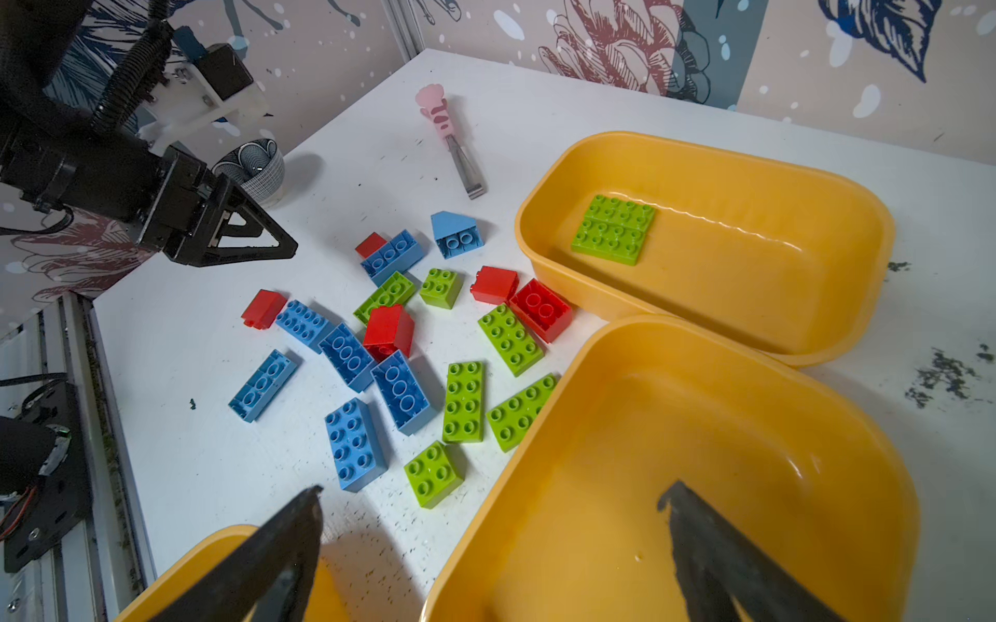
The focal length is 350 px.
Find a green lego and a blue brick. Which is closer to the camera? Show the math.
Green lego: pixel (433, 478), depth ≈ 25.9 cm
Blue brick: pixel (250, 400), depth ≈ 35.2 cm
Compare the depths: 25.9 < 35.2
Answer: green lego
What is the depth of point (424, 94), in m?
0.535
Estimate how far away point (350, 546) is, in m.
0.266
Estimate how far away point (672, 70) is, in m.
0.448
